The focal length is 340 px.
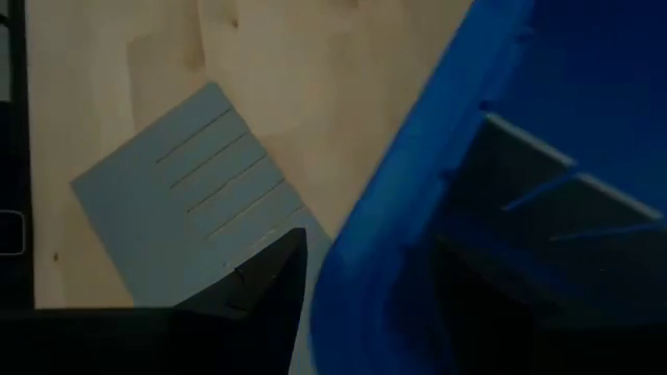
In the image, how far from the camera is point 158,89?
0.374 metres

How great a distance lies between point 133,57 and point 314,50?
0.208m

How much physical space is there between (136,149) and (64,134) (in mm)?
91

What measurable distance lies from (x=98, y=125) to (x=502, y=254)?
42.7cm

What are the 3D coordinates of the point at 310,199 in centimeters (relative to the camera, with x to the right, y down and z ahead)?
(-2.5, 1.0, 33.2)

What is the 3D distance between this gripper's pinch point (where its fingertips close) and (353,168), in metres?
0.230

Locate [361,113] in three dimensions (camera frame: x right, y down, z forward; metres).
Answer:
(0.026, -0.079, 0.349)

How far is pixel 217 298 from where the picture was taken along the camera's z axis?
65 millimetres

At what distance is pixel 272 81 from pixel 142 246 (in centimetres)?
21.6

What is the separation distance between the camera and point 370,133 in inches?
13.46

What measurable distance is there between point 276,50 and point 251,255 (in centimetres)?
22.3

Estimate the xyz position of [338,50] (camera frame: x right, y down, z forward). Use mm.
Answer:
(2, -151, 368)

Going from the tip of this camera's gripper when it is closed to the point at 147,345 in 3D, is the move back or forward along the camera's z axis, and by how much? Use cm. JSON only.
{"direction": "back", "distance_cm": 7.4}

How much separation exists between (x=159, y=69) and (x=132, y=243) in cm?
19.4

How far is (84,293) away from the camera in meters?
0.334

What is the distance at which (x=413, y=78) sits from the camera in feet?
1.147

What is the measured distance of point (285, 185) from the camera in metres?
0.339

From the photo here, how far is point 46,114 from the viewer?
381mm

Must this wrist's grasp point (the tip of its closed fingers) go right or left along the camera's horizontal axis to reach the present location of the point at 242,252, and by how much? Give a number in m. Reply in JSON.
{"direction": "left", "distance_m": 0.101}

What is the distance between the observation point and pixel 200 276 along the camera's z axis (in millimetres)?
326

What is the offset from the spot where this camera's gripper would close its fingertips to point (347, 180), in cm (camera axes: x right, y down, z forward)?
(0.1, -2.7, 22.4)

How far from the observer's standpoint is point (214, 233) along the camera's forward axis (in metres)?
0.334
